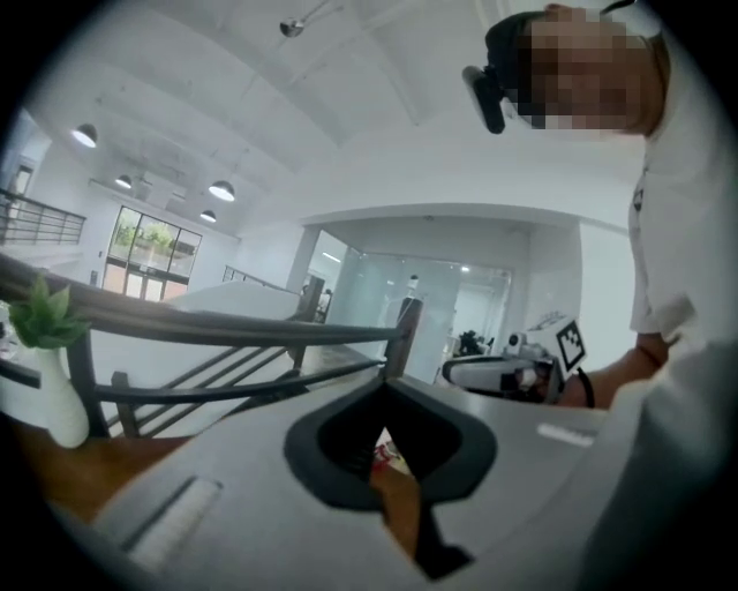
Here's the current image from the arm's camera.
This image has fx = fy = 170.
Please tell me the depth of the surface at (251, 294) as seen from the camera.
1.75 m.
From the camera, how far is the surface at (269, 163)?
3.21 m.
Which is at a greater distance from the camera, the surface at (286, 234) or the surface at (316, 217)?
The surface at (286, 234).
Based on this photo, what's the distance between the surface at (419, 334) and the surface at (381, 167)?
3.09 m.
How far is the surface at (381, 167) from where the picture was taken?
2.00 m.
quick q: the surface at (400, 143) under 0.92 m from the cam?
Nope.
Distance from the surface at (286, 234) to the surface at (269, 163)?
1.97 m.
